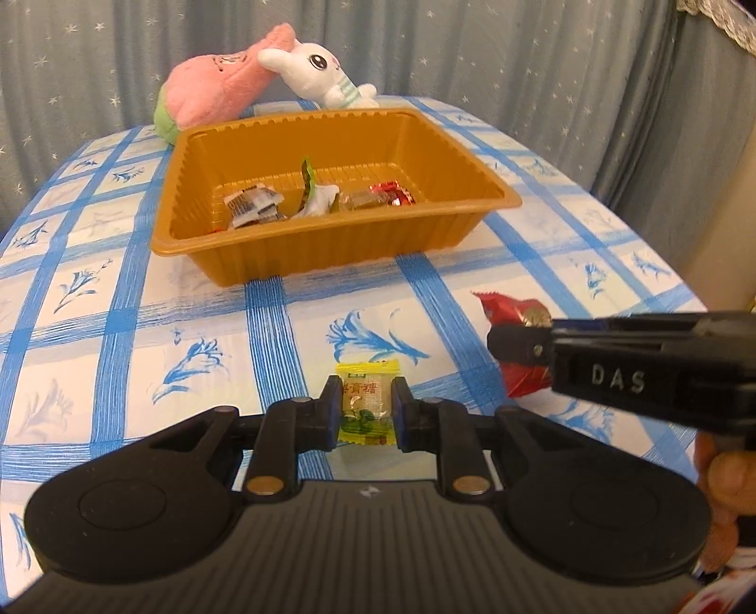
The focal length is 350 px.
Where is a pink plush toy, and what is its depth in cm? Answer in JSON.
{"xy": [212, 94], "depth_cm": 37.0}
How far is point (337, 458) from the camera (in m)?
0.17
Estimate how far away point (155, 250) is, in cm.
17.7
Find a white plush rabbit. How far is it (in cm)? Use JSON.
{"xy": [321, 71], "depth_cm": 40.0}
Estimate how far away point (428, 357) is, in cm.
21.8
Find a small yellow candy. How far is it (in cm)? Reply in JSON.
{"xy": [365, 408], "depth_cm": 13.4}
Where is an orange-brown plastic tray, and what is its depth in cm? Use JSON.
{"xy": [331, 245], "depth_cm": 24.2}
